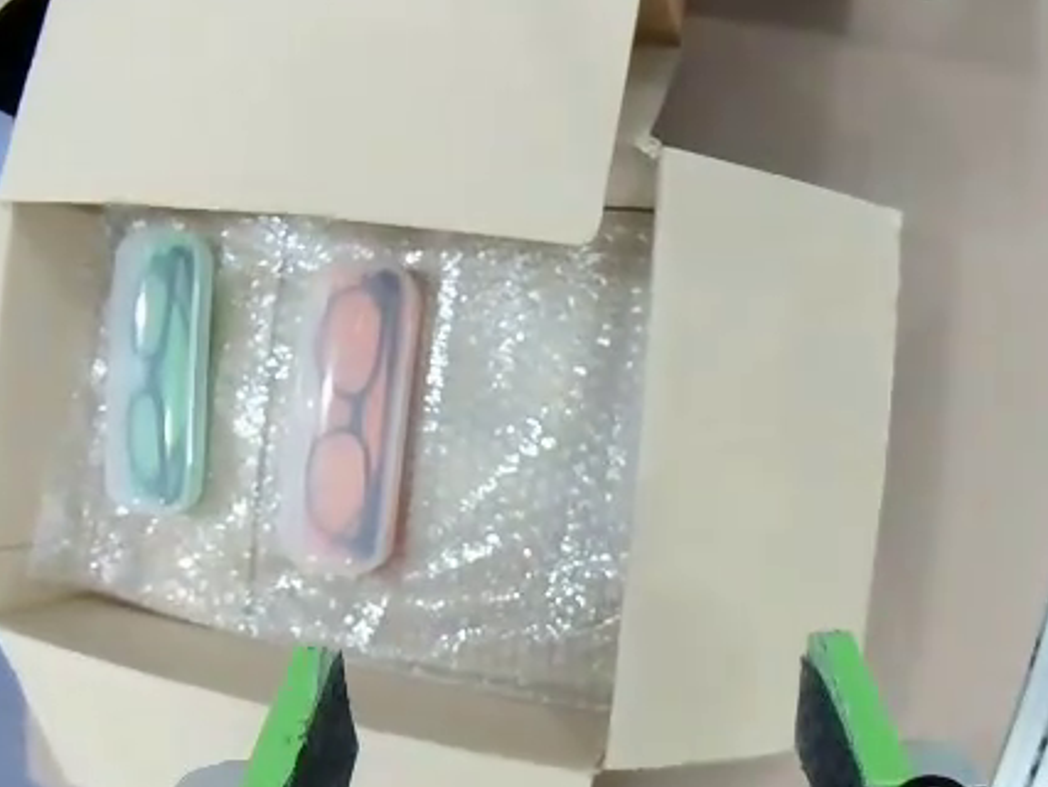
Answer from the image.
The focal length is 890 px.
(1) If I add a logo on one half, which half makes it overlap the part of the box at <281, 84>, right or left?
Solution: Left
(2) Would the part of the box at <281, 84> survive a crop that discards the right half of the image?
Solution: Yes
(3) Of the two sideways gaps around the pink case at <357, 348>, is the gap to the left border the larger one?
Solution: No
